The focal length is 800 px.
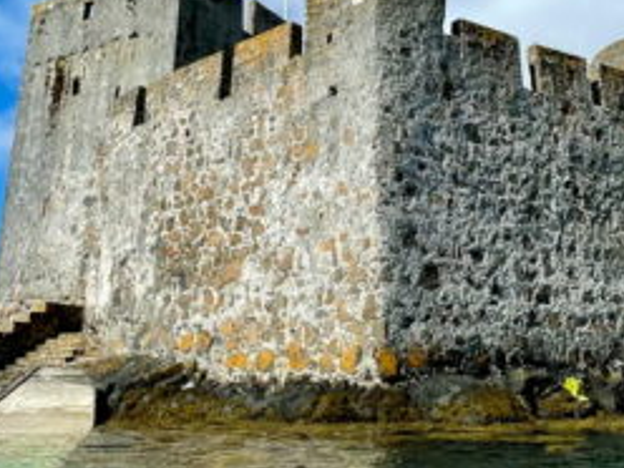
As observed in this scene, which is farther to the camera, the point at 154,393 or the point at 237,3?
the point at 237,3

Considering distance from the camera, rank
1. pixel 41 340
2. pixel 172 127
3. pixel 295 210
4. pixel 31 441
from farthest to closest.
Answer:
1. pixel 41 340
2. pixel 172 127
3. pixel 295 210
4. pixel 31 441

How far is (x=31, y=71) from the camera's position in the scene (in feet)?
81.2

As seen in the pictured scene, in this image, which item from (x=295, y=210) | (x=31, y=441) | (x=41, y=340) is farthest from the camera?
(x=41, y=340)

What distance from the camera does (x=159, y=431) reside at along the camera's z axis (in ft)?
36.2

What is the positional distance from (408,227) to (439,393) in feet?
7.47

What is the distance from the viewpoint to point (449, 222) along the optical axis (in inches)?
456

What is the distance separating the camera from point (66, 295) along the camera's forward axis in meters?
21.8

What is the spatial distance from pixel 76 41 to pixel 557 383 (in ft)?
58.5

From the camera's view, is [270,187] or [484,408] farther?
[270,187]

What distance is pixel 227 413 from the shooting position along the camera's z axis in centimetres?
1181

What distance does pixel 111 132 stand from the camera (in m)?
16.9

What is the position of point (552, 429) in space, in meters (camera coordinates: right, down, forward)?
(3.02, 2.42, 10.16)

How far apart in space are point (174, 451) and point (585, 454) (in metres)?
4.19

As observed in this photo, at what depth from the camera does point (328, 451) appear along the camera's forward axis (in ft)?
27.3

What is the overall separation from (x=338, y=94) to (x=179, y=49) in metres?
10.4

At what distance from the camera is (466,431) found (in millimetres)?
9692

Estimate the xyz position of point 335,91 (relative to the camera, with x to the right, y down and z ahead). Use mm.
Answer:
(371, -2157, 11923)

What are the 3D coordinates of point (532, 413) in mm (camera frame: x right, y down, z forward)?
(3005, 2420, 11004)

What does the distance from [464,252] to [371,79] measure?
2.85 meters

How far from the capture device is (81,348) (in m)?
17.9

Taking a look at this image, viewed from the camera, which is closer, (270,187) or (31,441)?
(31,441)

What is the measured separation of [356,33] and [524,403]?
18.9ft
